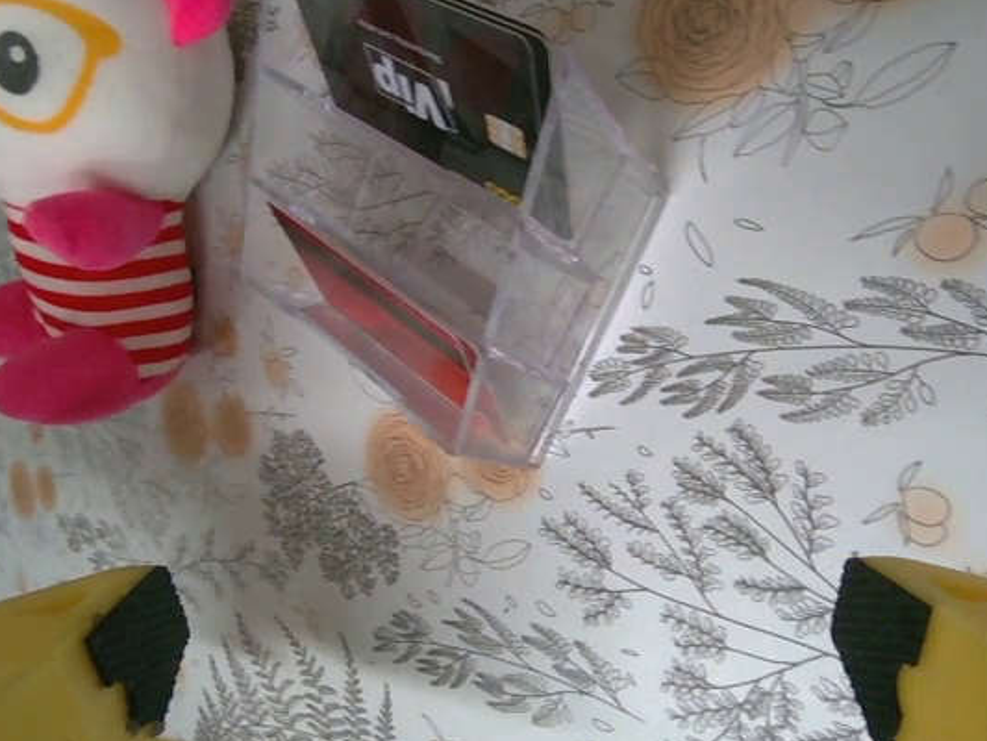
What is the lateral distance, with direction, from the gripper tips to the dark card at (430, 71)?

Left: 0.7 in

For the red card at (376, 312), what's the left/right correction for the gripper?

Left: 1.4 in

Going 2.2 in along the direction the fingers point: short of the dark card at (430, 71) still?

Yes

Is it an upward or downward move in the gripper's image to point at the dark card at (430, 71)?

Up

